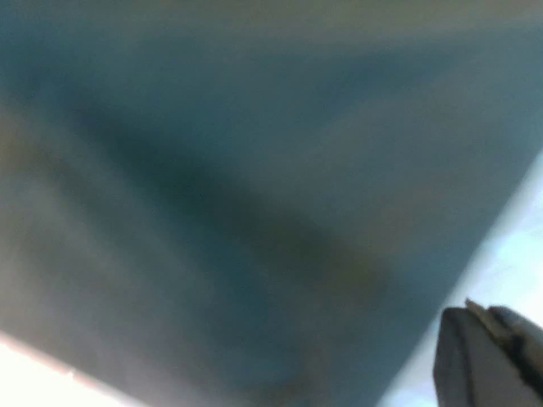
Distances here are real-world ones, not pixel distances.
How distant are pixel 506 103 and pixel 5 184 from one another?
0.742 feet

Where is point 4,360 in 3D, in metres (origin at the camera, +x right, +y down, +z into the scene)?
(-0.137, 0.081, 0.282)

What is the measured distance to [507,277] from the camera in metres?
0.221

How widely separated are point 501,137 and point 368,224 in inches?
2.51

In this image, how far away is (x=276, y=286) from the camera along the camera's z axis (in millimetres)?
240

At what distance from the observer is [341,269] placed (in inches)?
9.17

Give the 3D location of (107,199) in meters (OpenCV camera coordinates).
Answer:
(-0.075, -0.002, 0.249)

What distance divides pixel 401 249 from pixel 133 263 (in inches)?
4.86

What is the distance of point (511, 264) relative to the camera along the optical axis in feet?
0.723

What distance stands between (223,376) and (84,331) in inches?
2.84

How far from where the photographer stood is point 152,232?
248mm

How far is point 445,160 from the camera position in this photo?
0.218 metres

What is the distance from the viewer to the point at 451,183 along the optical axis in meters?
0.220

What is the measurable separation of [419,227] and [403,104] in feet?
0.170

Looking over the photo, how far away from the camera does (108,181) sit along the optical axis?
248mm

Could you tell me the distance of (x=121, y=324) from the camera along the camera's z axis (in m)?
0.260

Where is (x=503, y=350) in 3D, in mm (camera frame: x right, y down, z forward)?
(42, 27, 97)

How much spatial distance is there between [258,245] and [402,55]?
10.0 cm
